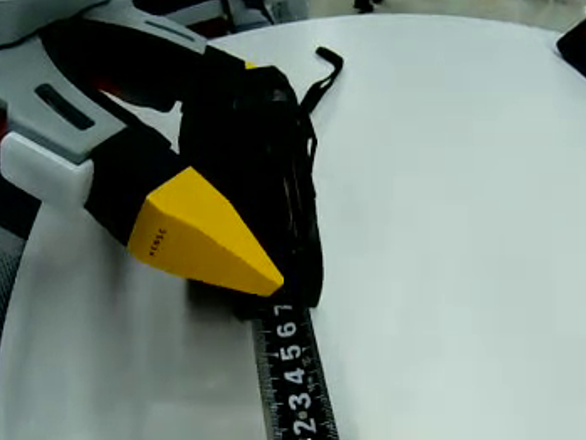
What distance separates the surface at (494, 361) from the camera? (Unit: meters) 0.126 m
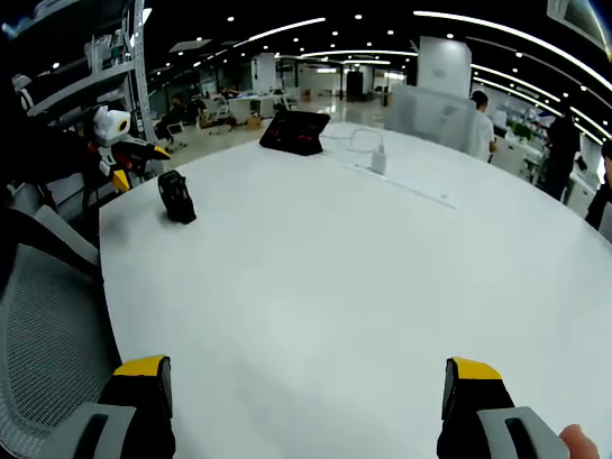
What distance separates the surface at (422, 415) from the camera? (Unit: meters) 0.140 m
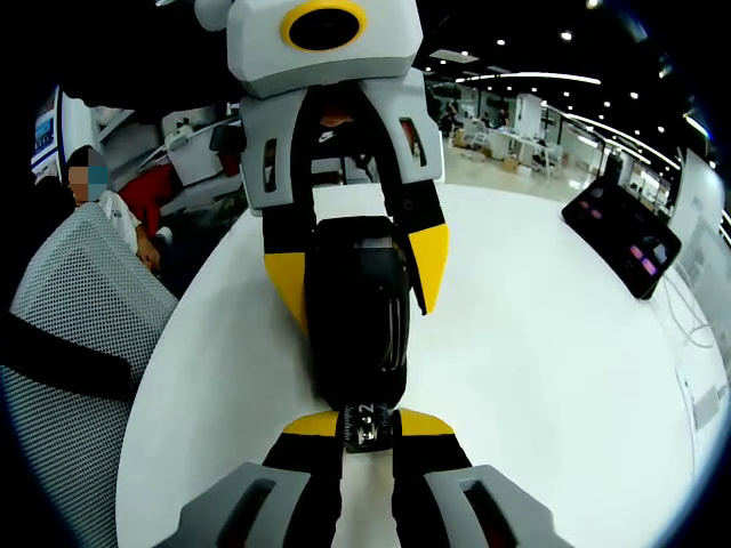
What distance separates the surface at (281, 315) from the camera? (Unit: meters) 0.188 m
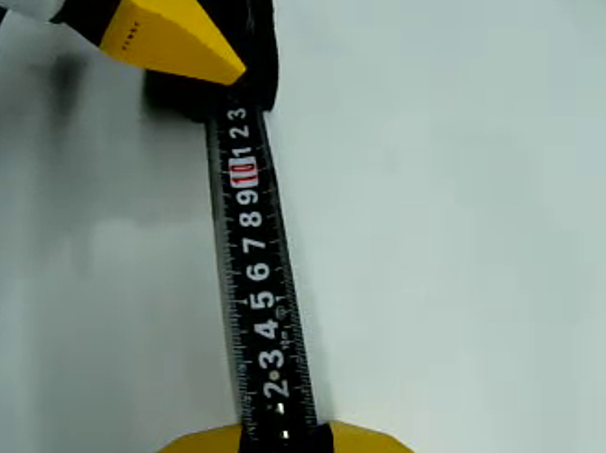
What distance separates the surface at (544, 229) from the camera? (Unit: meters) 0.150 m
